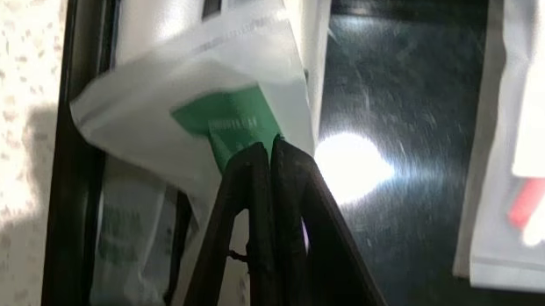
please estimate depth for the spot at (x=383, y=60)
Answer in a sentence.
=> The z-distance from the camera to the spot at (x=383, y=60) is 19.8cm.
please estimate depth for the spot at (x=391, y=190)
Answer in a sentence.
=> The z-distance from the camera to the spot at (x=391, y=190) is 19.8cm.
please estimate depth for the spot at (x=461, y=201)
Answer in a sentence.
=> The z-distance from the camera to the spot at (x=461, y=201) is 19.7cm.
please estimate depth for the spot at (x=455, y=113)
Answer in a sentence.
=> The z-distance from the camera to the spot at (x=455, y=113) is 19.7cm.
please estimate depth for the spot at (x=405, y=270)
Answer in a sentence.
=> The z-distance from the camera to the spot at (x=405, y=270) is 19.7cm.
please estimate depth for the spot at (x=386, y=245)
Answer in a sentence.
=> The z-distance from the camera to the spot at (x=386, y=245) is 19.8cm.
